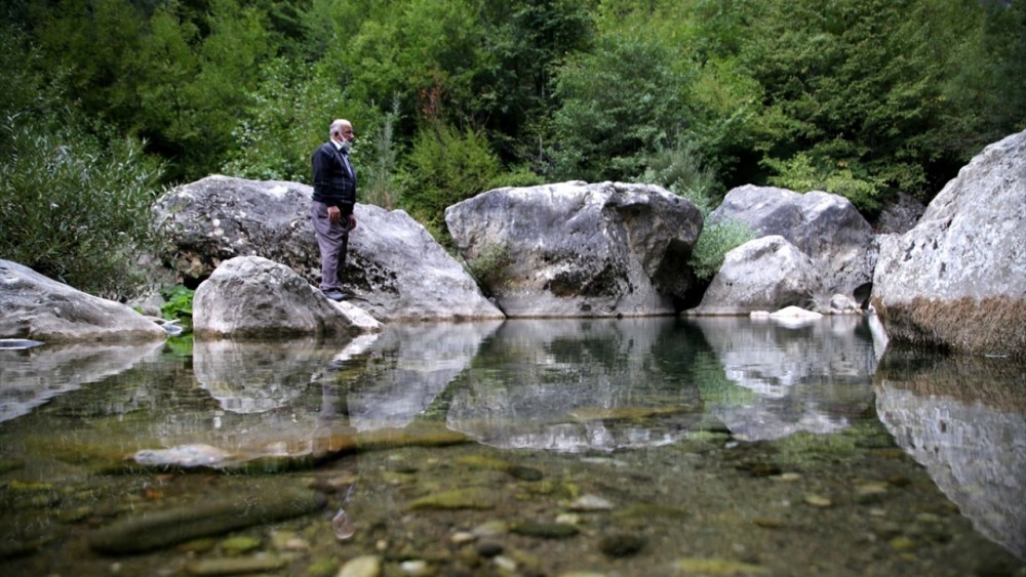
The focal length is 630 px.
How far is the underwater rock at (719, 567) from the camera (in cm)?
105.7
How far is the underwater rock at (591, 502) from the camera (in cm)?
133.9
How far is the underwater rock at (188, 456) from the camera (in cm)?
170.0
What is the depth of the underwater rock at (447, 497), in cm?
136.3
